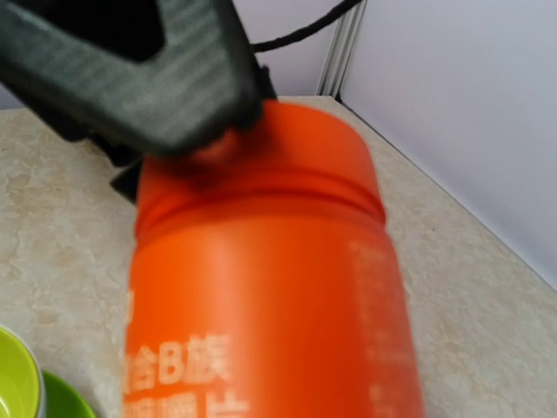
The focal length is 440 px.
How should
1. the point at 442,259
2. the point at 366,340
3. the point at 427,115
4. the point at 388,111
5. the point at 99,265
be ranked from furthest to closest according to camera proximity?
the point at 388,111 > the point at 427,115 > the point at 442,259 > the point at 99,265 > the point at 366,340

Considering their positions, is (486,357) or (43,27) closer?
(43,27)

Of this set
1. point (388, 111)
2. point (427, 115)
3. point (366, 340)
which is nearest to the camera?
point (366, 340)

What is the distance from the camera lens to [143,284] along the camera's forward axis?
65 millimetres

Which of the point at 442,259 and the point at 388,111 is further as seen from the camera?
the point at 388,111

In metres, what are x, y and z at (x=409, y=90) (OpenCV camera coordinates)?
(0.237, -0.209, 0.746)

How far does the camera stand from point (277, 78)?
0.852 m

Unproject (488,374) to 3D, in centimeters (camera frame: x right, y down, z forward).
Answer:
(20.9, 16.1, 39.2)

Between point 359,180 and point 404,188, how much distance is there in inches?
23.36

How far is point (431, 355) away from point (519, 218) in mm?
311

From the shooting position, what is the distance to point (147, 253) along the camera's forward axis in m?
0.067

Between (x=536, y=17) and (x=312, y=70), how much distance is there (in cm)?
45.5

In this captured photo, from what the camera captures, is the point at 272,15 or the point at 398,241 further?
the point at 272,15

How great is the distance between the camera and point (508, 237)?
61.2cm

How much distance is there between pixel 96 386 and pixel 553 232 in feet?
1.909

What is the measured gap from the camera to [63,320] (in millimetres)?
342

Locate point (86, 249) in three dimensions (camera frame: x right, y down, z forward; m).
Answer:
(-0.182, 0.039, 0.410)

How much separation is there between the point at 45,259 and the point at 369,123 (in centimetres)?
64.6

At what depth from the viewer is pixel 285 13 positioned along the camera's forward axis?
2.514ft

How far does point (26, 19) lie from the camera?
65mm

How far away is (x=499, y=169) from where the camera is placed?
24.17 inches

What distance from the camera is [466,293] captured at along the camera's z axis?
0.482 metres

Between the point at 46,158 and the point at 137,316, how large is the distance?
1.710 ft
